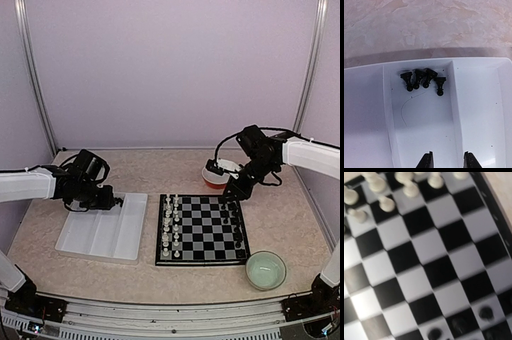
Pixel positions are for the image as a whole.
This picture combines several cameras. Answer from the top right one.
* **hand lateral shift for the white tray at (x=484, y=114):** right by 5.3 centimetres
* **measured depth of the white tray at (x=484, y=114):** 18.5 centimetres
